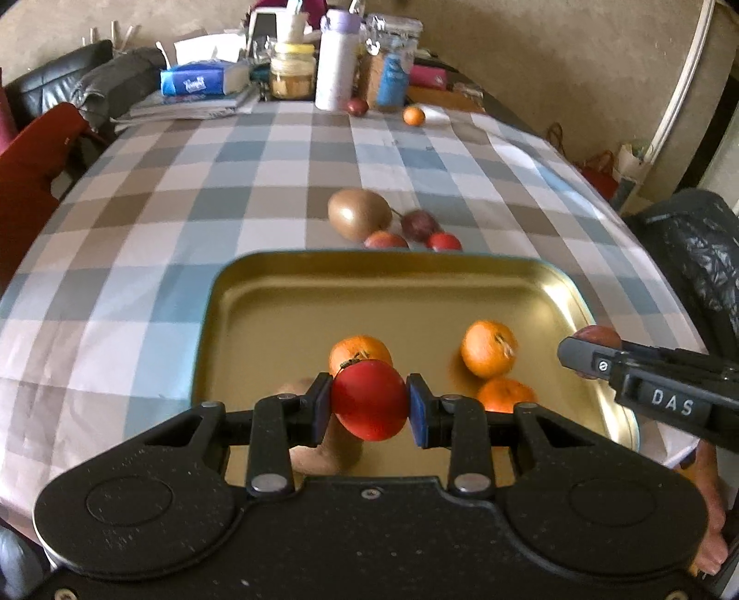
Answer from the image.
Input: Please estimate how far the white bottle at (x=337, y=60) lies from the spot at pixel (x=371, y=205).
A) 0.386 meters B) 0.650 meters
Output: A
Input: Please estimate how far the gold metal tray at (x=324, y=286) lies from the dark plum at (x=419, y=225).
A) 0.108 meters B) 0.054 meters C) 0.027 meters D) 0.215 meters
Output: A
Input: Please estimate how far the dark red fruit at (x=357, y=107) lies from the kiwi at (x=359, y=213).
A) 1.396 meters B) 0.175 meters C) 0.350 meters D) 0.699 meters
Output: C
Input: Please estimate how far the red tomato at (x=370, y=399) lies from the checked cloth at (x=231, y=185).
A) 0.478 meters B) 0.338 meters
Output: B
Input: Please estimate how far the tissue pack at (x=203, y=79) lies from the spot at pixel (x=126, y=417).
A) 0.623 meters B) 0.441 meters
Output: A
Input: Please estimate how far the spot at pixel (x=578, y=111) lies from the spot at pixel (x=373, y=224).
A) 0.468 meters B) 4.671 meters C) 2.170 meters D) 1.008 meters
Output: C
Input: Which object has the greater depth, the gold metal tray at (x=324, y=286) or the spot at pixel (x=578, y=111)?
A) the spot at pixel (x=578, y=111) B) the gold metal tray at (x=324, y=286)
Output: A
Input: What's the depth to the tissue pack at (x=203, y=79)?
A) 0.784 meters B) 0.506 meters C) 1.886 meters D) 1.216 meters
Output: B
